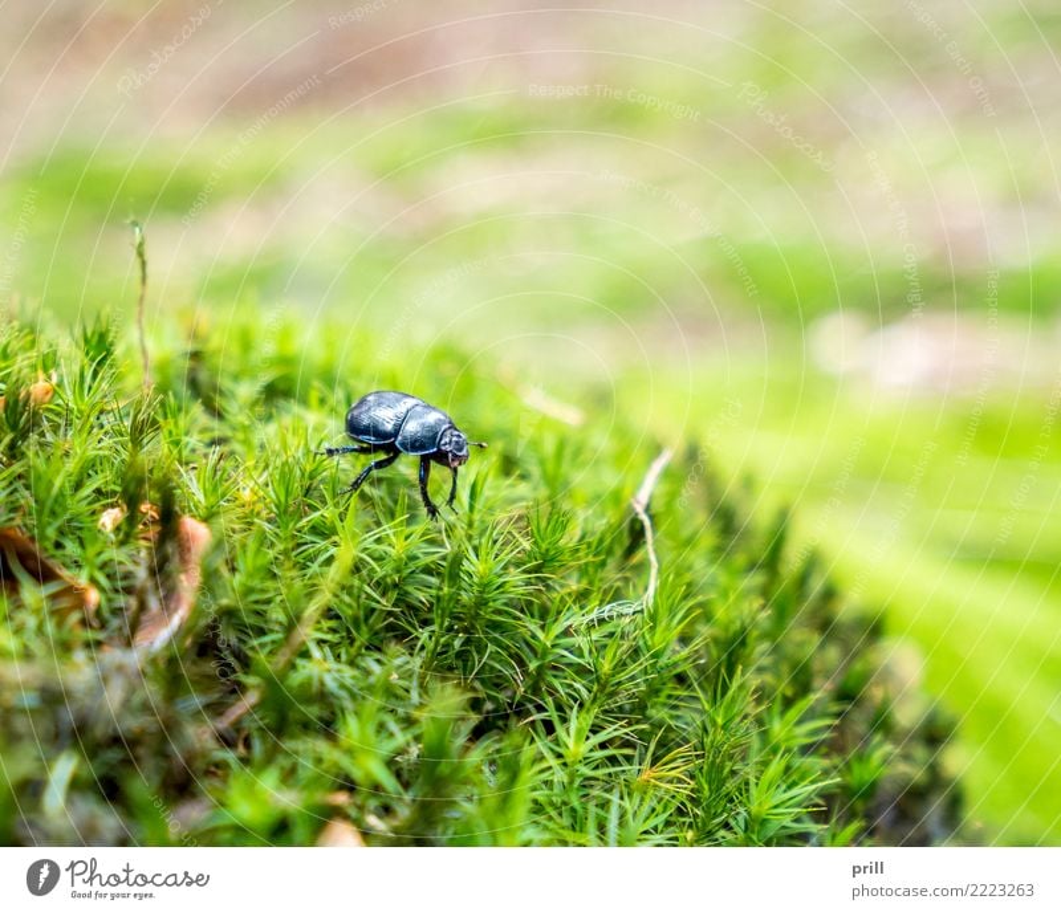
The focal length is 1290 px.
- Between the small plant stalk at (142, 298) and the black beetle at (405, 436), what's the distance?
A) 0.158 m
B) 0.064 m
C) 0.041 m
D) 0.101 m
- C)
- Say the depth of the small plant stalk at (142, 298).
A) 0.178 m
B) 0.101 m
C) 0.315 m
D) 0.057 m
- A)
